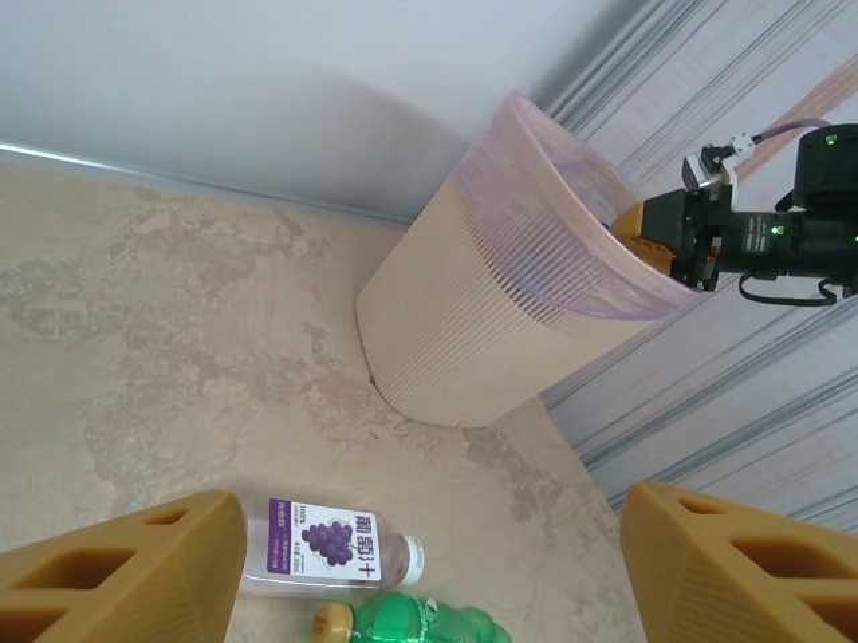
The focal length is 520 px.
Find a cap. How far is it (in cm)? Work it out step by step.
Position in the image: (335, 616)
Edge pixels: (314, 622), (353, 622)
Span in pixels = 353 - 314 = 39 px
Real span ≈ 2.7 cm
Distance = focal length * real span / span in pixels = 520 * 2.7 / 39 = 36.0 cm
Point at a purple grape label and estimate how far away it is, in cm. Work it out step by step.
Position in the image: (278, 508)
Edge pixels: (278, 572), (280, 500)
Span in pixels = sqrt((280 - 278)^2 + (572 - 500)^2) = 72 px
Real span ≈ 4.9 cm
Distance = focal length * real span / span in pixels = 520 * 4.9 / 72 = 35.4 cm
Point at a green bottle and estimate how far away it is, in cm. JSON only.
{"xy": [394, 616], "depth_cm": 36.7}
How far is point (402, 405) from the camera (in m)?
0.577
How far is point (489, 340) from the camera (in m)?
0.488
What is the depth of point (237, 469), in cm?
42.0
